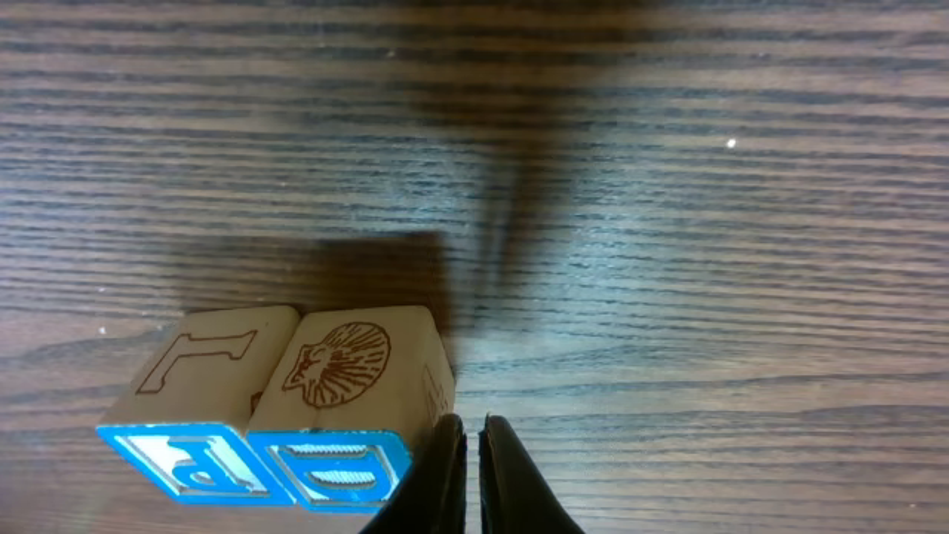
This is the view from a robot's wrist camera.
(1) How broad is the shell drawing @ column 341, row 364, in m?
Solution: 0.018
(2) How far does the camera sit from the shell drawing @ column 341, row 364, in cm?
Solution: 9.2
